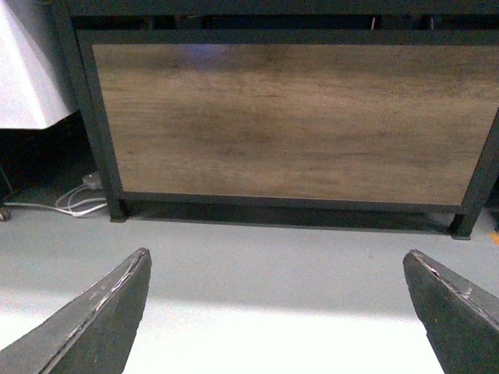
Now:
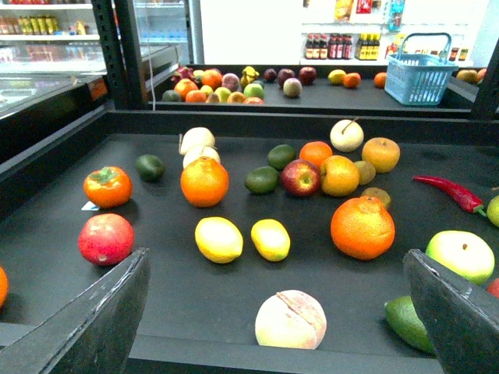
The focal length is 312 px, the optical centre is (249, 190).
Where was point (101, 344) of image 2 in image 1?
on the gripper
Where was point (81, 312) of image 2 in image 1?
on the gripper
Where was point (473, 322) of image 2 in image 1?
on the gripper
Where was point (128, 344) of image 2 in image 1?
on the gripper
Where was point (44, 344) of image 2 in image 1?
on the gripper
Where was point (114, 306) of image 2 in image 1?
on the gripper
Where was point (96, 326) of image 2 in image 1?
on the gripper
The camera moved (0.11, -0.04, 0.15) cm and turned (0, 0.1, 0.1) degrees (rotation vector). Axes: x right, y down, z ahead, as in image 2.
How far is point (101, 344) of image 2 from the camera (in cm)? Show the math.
Same point in image 1: it moves with the camera, so can't triangulate
Depth: about 7.3 cm
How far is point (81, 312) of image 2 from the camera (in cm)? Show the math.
Same point in image 1: it moves with the camera, so can't triangulate
Depth: about 7.0 cm
